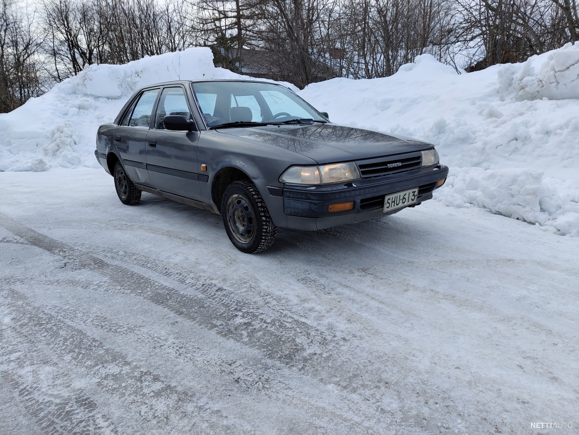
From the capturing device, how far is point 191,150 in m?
4.06

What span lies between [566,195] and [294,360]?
382cm

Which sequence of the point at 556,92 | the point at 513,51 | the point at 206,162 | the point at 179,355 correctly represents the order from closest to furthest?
the point at 179,355
the point at 206,162
the point at 556,92
the point at 513,51

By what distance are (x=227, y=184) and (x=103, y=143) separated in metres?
2.74

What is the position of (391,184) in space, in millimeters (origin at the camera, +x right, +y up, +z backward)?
(809, 261, -3400)

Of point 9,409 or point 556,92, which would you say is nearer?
point 9,409

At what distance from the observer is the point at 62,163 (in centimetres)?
929

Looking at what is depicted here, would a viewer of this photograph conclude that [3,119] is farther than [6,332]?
Yes

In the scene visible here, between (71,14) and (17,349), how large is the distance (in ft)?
69.9

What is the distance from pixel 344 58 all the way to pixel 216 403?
1257 centimetres

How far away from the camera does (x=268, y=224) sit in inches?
140

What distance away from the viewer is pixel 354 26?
12.5m

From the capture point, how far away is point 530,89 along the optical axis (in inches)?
261

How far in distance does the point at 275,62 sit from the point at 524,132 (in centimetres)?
1016

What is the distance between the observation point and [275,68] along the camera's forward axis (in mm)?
14617

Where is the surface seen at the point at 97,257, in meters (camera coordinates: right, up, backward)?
(-1.69, -0.36, -3.76)

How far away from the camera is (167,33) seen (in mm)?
17703

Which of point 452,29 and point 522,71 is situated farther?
point 452,29

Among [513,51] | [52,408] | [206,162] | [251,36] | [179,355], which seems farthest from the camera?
[251,36]

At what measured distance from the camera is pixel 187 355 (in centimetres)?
231

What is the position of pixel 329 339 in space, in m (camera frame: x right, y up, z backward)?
(0.23, -0.69, -2.42)

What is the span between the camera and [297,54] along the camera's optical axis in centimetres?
1348

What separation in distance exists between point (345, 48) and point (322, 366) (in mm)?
12282
